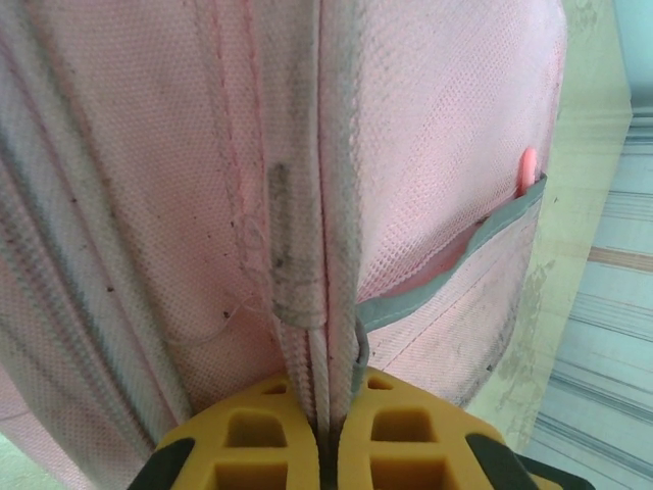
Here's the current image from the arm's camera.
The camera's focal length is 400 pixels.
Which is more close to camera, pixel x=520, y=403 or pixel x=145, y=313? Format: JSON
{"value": "pixel x=145, y=313"}
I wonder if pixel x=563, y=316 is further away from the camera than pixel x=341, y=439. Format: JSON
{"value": true}
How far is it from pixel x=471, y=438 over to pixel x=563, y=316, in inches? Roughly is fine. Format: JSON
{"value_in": 25}
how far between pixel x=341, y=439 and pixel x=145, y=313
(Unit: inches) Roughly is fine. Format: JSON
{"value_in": 2}
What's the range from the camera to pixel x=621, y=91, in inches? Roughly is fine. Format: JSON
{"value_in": 23}
